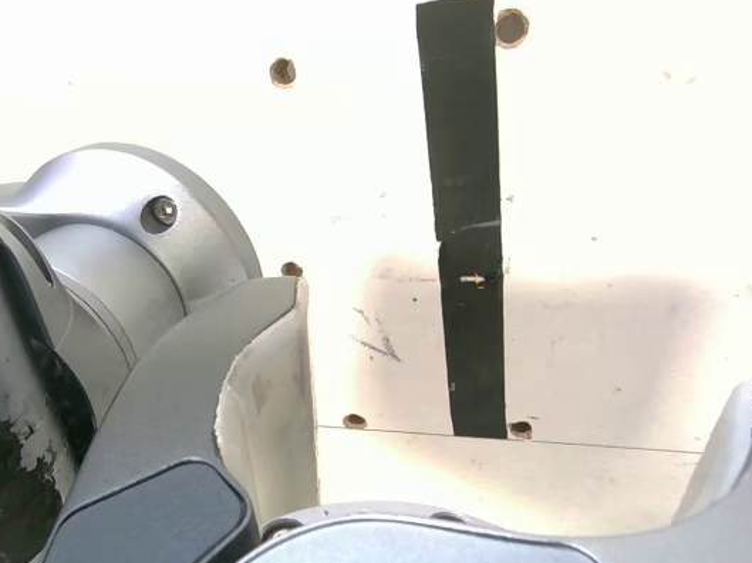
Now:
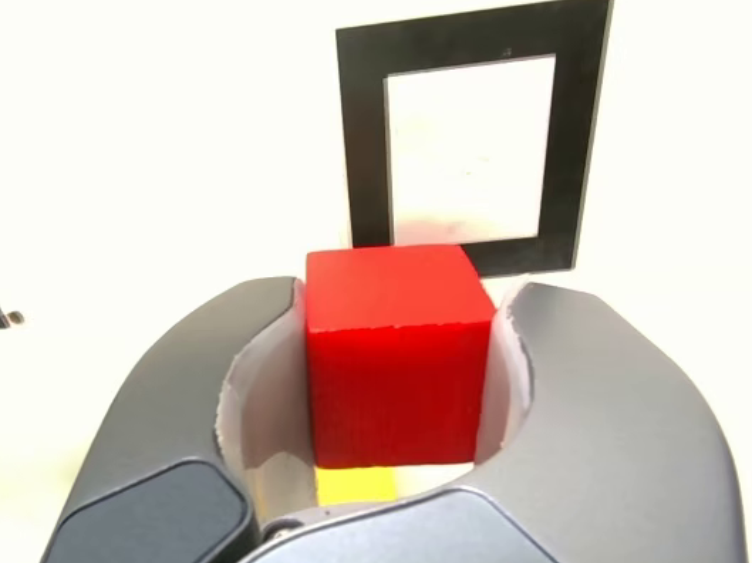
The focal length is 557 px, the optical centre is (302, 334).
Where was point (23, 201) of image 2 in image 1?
[611, 298]
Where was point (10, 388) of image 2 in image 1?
[469, 500]
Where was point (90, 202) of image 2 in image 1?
[718, 309]
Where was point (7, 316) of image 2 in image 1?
[509, 426]
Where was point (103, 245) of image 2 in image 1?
[705, 363]
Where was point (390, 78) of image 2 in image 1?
out of view
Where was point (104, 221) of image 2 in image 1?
[726, 334]
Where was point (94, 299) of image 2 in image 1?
[649, 424]
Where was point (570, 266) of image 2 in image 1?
out of view
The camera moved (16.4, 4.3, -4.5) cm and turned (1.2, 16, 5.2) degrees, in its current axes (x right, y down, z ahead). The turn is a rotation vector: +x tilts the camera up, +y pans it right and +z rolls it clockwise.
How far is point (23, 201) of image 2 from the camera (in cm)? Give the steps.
Same point in image 1: (611, 298)
Lens distortion: small
With the camera's turn undone = (611, 298) rotated by (-1.2, -16, -5.2) degrees = (427, 294)
Parallax in x = 427 - 23 = 404 px
Pixels from centre = 427 - 302 = 125 px
Depth = (focal length * move right - pixels from centre * move ahead) / parallax = (557 * 16.4 - 125 * (-4.5)) / 404 = (9134.8 - (-562.5)) / 404 = 9697.3 / 404 = 24.0 cm
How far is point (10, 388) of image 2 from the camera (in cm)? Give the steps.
Same point in image 1: (469, 500)
Lens distortion: small
With the camera's turn undone = (469, 500) rotated by (-1.2, -16, -5.2) degrees = (324, 497)
Parallax in x = 324 - 10 = 314 px
Pixels from centre = 324 - 302 = 22 px
Depth = (focal length * move right - pixels from centre * move ahead) / parallax = (557 * 16.4 - 22 * (-4.5)) / 314 = (9134.8 - (-99)) / 314 = 9233.8 / 314 = 29.4 cm
